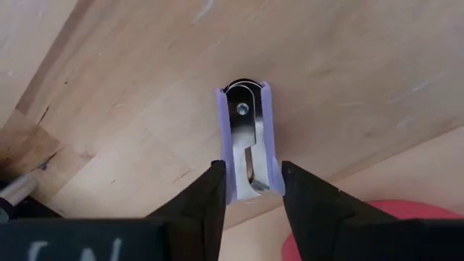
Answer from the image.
gripper opening for the small lavender stapler remover: 0.9 inches
distance camera to the small lavender stapler remover: 4.3 inches
the small lavender stapler remover maximum length: 2.2 inches
